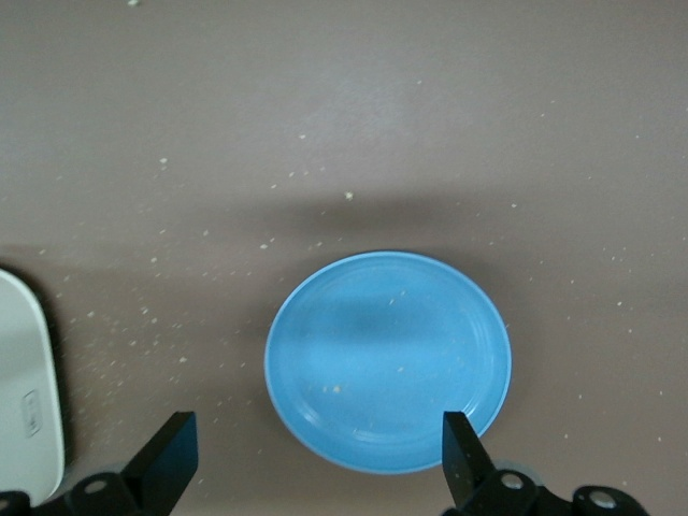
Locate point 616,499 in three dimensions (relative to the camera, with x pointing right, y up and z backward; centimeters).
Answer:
(6.0, -5.3, -9.3)

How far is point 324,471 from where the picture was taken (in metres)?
0.40

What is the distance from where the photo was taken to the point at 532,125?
314 millimetres

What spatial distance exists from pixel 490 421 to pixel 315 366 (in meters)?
0.15

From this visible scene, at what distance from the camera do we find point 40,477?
353 millimetres

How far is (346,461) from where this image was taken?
363 millimetres

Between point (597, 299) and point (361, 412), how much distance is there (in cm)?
22.2

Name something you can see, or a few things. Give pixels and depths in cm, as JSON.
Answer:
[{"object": "blue plate", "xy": [387, 360], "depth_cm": 35.7}]

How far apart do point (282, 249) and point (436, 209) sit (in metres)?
0.13

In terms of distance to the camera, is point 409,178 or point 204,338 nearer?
point 409,178

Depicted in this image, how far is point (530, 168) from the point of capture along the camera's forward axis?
321 mm

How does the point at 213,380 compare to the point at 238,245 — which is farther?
the point at 213,380

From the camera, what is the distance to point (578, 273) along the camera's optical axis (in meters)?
0.34

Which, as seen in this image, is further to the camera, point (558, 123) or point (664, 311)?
point (664, 311)

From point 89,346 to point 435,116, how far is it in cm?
35.5

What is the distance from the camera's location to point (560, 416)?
37.2 cm

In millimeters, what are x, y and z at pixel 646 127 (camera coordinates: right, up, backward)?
(226, 102, -312)

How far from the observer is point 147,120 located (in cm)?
32.1
